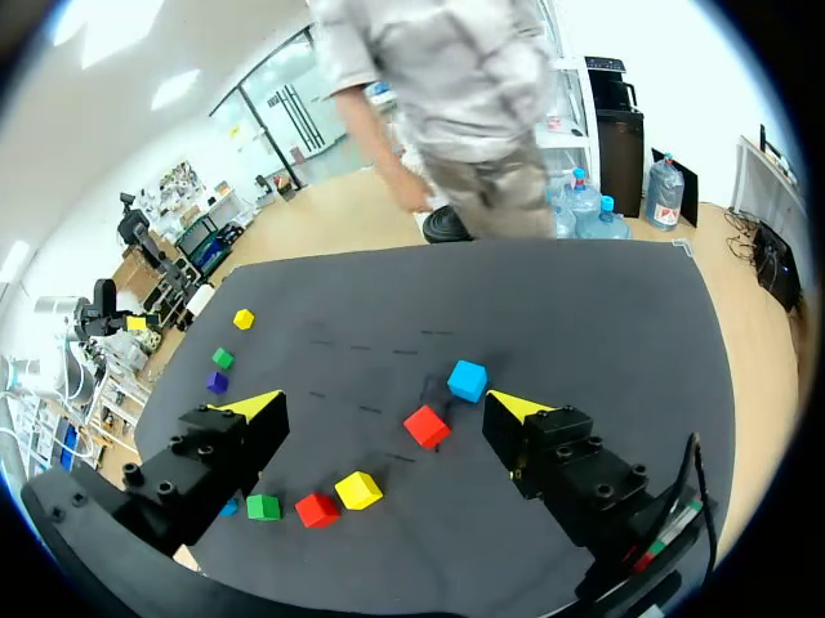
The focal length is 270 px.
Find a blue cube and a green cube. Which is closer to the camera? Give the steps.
Blue cube: pixel (468, 380), depth ≈ 25.4 cm
Green cube: pixel (262, 507), depth ≈ 21.8 cm
Depths: 21.8 < 25.4
Closer: green cube
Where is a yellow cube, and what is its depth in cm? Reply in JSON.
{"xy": [356, 489], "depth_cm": 21.3}
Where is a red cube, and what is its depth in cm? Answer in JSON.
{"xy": [426, 425], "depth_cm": 23.7}
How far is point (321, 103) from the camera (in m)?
2.783
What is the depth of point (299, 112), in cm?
293.2
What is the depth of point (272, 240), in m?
3.018
